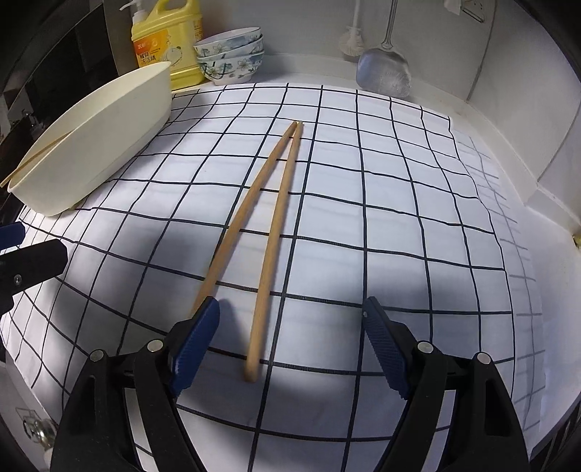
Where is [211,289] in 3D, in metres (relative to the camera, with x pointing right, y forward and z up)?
(-0.046, 0.123, -0.024)

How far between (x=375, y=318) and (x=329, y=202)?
9.2cm

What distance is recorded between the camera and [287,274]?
0.131 m

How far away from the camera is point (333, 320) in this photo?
118 millimetres

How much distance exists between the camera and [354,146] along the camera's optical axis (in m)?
0.199

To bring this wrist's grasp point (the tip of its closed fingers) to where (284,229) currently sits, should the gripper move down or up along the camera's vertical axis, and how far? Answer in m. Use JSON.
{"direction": "up", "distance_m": 0.049}

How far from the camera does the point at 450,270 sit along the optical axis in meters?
0.133

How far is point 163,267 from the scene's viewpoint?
0.130 meters

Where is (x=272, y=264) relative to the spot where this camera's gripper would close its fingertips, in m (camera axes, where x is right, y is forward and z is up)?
(-0.012, 0.003, 0.027)

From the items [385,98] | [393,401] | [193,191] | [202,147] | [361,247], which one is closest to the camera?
[393,401]

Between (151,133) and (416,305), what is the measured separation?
0.985 feet

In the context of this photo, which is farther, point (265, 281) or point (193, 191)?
point (193, 191)

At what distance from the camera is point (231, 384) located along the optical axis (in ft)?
0.320

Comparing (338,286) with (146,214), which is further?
(146,214)

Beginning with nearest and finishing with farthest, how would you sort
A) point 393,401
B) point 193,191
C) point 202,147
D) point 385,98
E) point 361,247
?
point 393,401
point 361,247
point 193,191
point 202,147
point 385,98

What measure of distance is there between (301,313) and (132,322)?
4.20 inches

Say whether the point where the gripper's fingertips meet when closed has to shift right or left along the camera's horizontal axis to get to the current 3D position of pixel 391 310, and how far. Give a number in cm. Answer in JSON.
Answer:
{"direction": "right", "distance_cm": 5.8}

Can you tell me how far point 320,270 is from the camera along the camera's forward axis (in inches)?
5.24

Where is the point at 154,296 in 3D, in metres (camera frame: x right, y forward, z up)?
(-0.086, 0.119, -0.030)

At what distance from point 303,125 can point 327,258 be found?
15.8 centimetres

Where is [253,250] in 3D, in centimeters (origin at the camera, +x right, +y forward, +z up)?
(-2.4, 13.8, -0.2)

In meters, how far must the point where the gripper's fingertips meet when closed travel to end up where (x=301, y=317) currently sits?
0.012

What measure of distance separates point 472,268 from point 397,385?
13.0 centimetres

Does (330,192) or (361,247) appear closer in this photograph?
(361,247)

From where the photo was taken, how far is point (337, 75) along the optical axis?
33.0cm

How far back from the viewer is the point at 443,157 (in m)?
0.205

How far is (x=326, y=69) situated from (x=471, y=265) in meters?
0.411
